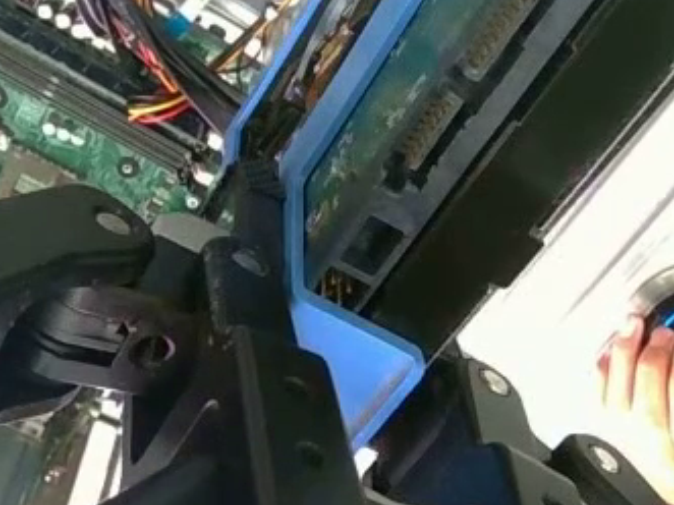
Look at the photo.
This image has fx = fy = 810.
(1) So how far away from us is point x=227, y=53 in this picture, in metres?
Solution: Its depth is about 0.351m.
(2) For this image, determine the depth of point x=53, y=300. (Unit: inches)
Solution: 3.9in, roughly.
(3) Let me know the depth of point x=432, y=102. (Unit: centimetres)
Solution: About 11.6cm from the camera.
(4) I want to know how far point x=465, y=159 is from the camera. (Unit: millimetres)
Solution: Point x=465, y=159 sits about 117mm away.
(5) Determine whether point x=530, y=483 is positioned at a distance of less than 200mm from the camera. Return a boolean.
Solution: true
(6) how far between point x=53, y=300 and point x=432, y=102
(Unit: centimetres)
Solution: 5.8cm
